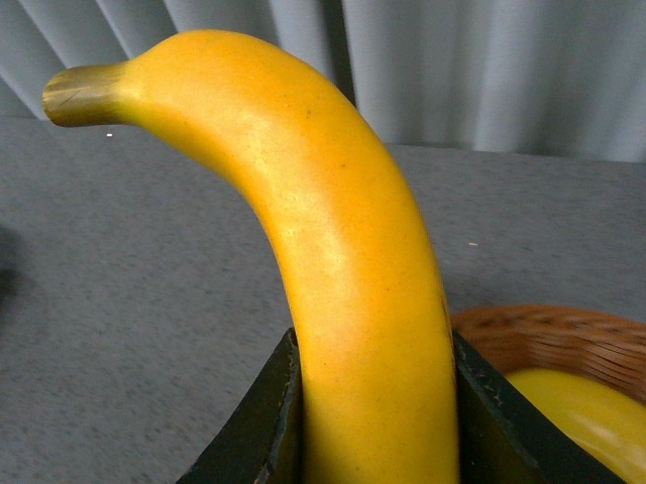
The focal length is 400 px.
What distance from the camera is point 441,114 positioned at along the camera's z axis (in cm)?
40.0

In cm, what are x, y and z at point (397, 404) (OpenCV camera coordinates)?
(1.3, 2.8, 7.1)

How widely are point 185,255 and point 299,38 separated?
219 millimetres

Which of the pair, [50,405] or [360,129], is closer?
[360,129]

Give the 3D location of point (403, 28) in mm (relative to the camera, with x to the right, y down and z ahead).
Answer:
(67, -184, 336)

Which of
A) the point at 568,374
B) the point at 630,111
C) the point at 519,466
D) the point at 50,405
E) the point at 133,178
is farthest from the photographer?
the point at 133,178

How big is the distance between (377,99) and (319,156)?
329 mm

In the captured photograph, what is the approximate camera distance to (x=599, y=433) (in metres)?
0.18

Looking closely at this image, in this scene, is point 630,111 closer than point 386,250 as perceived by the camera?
No

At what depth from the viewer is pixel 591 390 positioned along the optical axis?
0.18 m

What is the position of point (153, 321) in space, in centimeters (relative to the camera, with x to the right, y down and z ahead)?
(-13.6, 6.0, 32.1)

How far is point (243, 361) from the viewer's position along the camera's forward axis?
0.28 meters

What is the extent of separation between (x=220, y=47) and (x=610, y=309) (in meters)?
0.28

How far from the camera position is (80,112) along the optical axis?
10.4cm

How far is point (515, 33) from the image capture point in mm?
296

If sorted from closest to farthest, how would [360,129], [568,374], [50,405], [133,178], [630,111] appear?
[360,129]
[568,374]
[50,405]
[630,111]
[133,178]

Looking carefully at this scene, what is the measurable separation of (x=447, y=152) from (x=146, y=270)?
300mm

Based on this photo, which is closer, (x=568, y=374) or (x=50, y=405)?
(x=568, y=374)

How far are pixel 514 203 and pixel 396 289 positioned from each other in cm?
29.2

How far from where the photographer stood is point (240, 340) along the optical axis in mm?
296

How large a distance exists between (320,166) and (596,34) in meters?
0.34

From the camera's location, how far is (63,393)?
0.30 m

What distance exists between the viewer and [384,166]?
8.3cm
